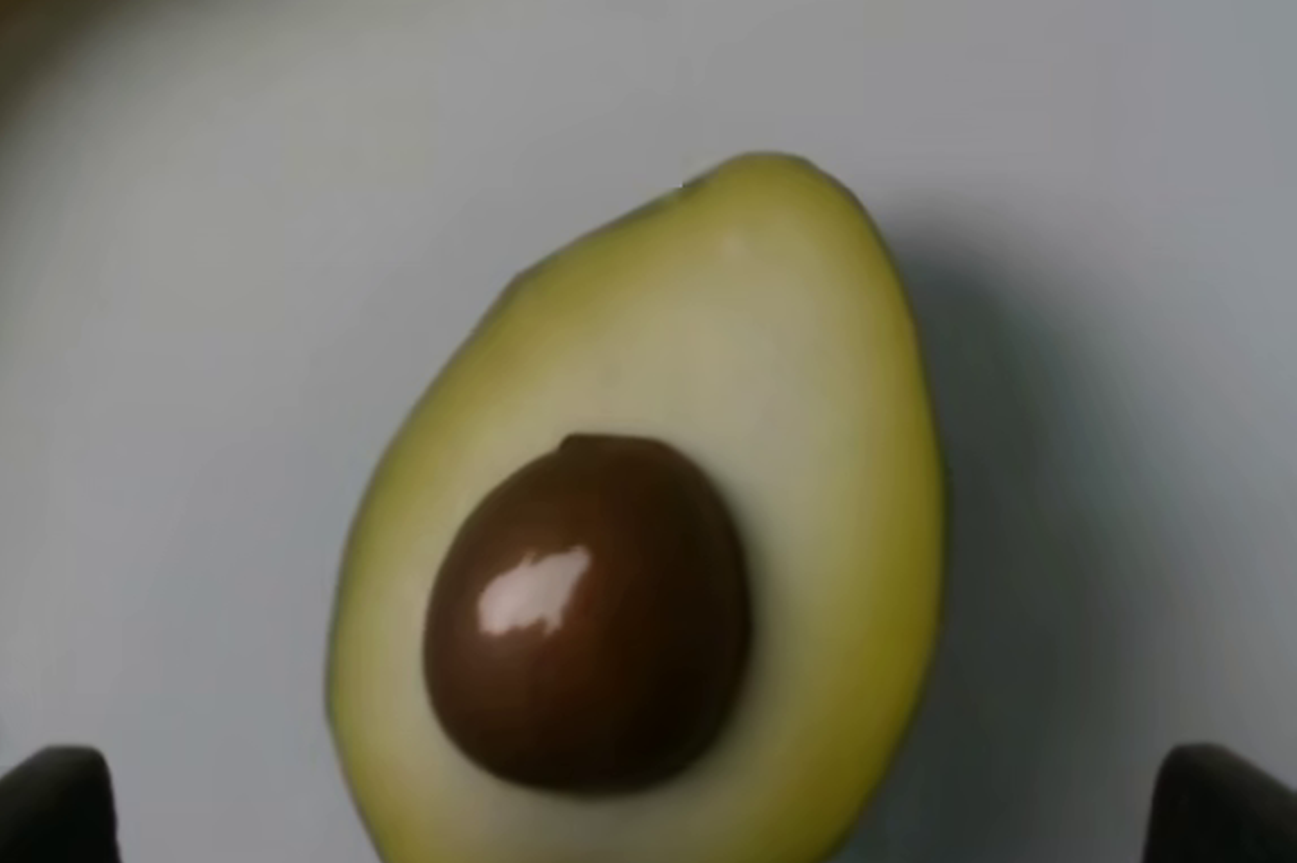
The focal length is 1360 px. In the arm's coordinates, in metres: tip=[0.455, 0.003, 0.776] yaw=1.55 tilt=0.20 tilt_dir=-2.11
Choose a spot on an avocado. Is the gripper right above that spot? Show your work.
Avocado: pixel (640, 579)
Where the gripper would land: (640, 730)
Offset right in the image ≈ 0.000 m
Offset up in the image ≈ 0.014 m
Image right, in the arm's axes = (cos(yaw), sin(yaw)) = (cos(1.55), sin(1.55)) = (0.021, 1.000)
Image up, in the arm's axes = (-sin(yaw), cos(yaw)) = (-1.000, 0.021)
Move = offset right × image right + offset up × image up = 0.000 × (0.021, 1.000) + 0.014 × (-1.000, 0.021) = (-0.014, 0.000) m
Goal = tip + move = (0.455, 0.003) + (-0.014, 0.000) = (0.441, 0.003) m
Length of the move = √((-0.014)² + 0.000²) = 0.014 m
Lined up (within 0.02 m)? 0.014 < 0.02, so yes
